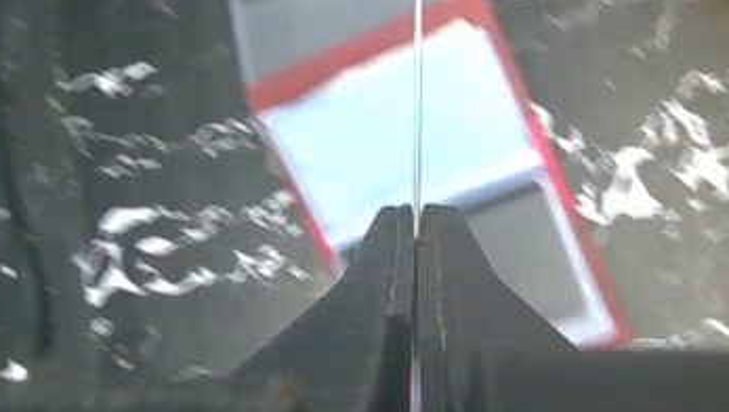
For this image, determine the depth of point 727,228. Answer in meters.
Estimated at 0.359 m.
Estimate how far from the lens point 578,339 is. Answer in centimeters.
Looks like 35.0 cm.
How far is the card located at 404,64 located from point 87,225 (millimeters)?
The distance is about 169 mm.
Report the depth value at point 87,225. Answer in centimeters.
Around 42.2 cm.
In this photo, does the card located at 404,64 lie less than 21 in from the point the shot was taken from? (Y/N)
Y.
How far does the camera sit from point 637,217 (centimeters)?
The camera is 36.7 cm from point 637,217.
